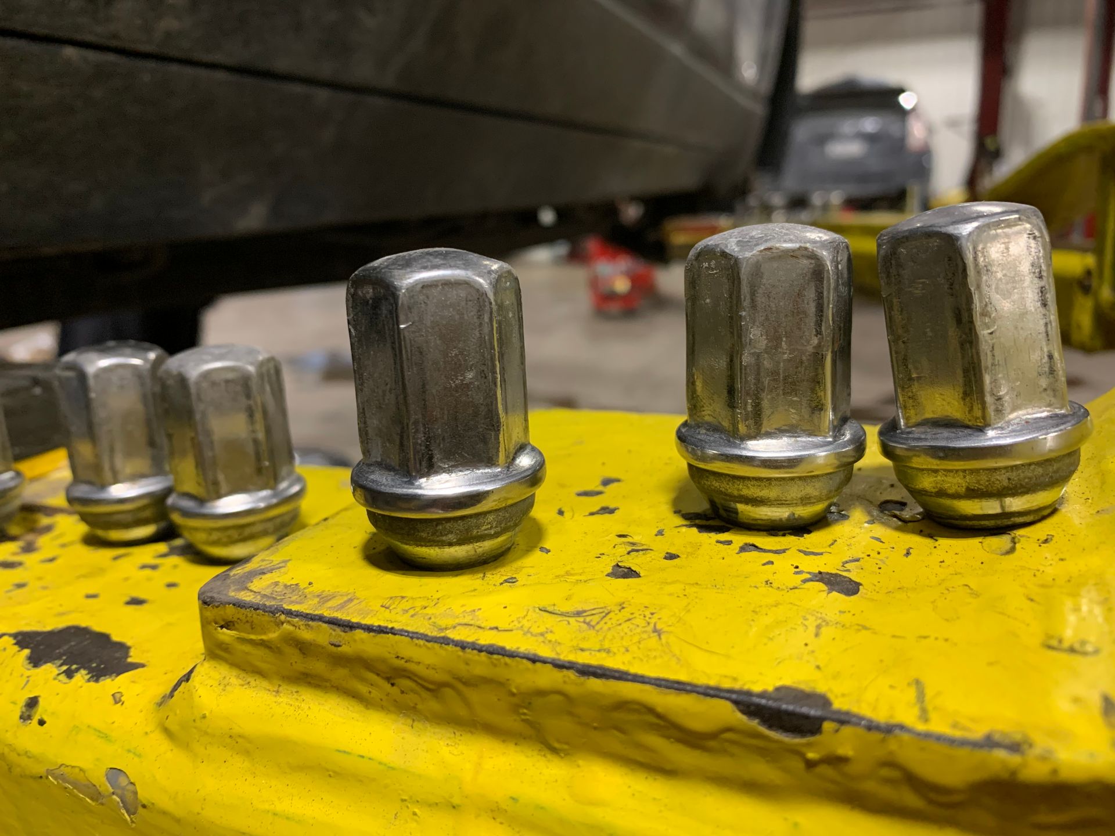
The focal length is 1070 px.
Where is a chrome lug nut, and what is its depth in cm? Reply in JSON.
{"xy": [442, 404], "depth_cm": 15.0}
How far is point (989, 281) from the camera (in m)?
0.146
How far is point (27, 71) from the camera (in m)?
0.194
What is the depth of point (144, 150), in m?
0.223
